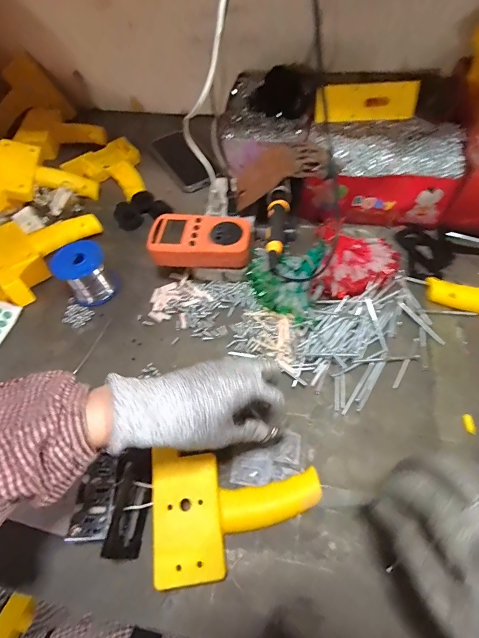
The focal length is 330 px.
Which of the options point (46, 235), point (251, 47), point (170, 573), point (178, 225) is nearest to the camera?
point (170, 573)

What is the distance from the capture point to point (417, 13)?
47.9 cm

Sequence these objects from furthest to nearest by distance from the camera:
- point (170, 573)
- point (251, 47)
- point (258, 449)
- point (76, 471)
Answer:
point (251, 47)
point (258, 449)
point (170, 573)
point (76, 471)

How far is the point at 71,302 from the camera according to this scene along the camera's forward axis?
45.4 centimetres

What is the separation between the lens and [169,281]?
1.526 ft

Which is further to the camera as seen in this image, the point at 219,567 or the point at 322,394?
the point at 322,394

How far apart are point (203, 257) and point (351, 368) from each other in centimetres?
22.1

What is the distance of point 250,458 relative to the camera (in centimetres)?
34.0

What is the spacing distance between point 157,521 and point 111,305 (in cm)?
27.2

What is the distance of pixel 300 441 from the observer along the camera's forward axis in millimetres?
349

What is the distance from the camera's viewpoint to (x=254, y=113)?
533 mm

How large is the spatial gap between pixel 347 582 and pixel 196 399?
0.211 metres

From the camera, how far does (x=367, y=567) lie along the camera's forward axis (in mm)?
291

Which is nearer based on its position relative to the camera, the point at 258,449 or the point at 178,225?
the point at 258,449

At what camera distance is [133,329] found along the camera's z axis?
0.428 meters

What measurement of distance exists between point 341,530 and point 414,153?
0.475m

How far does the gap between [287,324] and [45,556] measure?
0.331 metres

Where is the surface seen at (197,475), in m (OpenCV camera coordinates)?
(-0.040, 0.147, 0.312)

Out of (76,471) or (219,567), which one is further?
(219,567)

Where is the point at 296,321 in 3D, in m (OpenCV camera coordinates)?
(0.070, 0.003, 0.409)

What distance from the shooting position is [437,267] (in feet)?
1.487

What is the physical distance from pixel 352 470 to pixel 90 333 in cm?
34.8

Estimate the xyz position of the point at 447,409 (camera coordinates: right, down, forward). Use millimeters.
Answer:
(222, 97, 355)
